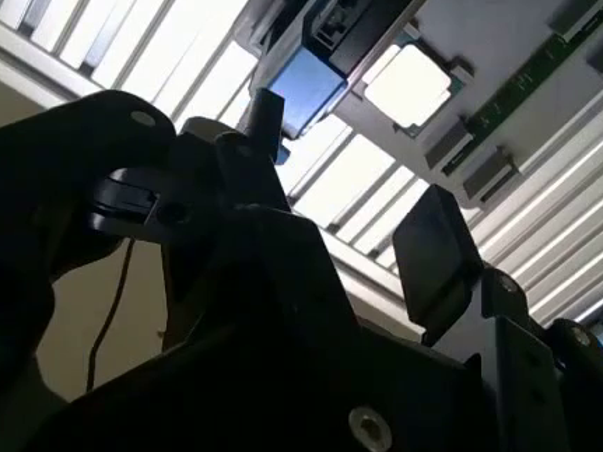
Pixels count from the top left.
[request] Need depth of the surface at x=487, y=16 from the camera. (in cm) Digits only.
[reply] 31.3
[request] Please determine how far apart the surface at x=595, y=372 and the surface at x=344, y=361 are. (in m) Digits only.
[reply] 0.058
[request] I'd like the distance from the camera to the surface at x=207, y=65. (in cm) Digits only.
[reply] 34.3
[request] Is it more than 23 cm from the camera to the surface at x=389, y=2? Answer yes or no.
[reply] no
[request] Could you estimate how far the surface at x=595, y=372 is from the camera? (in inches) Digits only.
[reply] 4.1
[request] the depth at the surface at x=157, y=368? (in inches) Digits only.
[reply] 2.8
